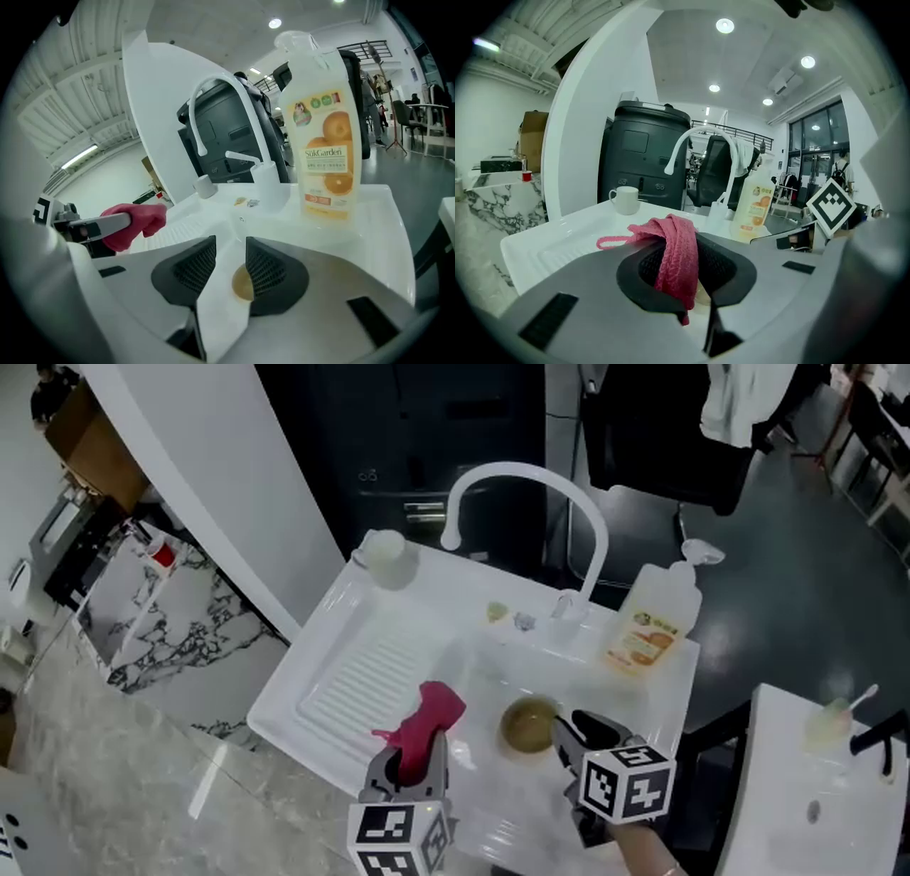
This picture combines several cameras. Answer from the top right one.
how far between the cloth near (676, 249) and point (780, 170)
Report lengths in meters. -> 6.87 m.
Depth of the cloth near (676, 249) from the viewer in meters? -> 0.08 m.
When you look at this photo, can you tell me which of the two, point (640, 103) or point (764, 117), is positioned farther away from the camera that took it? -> Point (764, 117).
